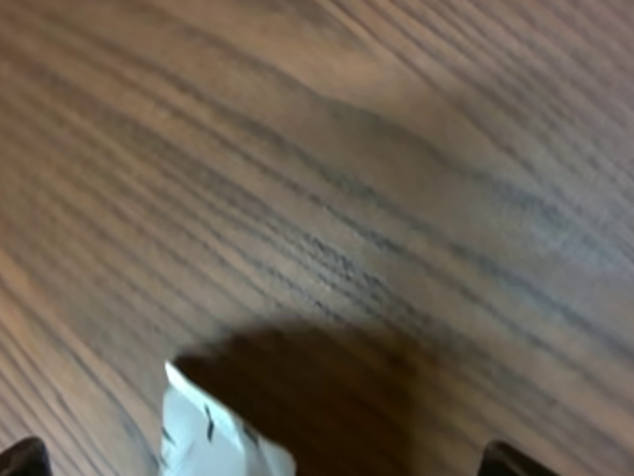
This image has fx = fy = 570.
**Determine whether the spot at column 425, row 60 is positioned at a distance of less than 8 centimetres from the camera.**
No

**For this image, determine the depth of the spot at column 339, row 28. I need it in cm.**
Close to 16 centimetres.

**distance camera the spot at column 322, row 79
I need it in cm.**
I'd say 16 centimetres.

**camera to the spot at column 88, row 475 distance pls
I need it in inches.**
I'd estimate 7 inches.

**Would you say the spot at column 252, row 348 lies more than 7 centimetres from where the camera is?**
Yes

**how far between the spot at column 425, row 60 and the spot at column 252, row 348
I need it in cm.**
I'd say 9 centimetres.

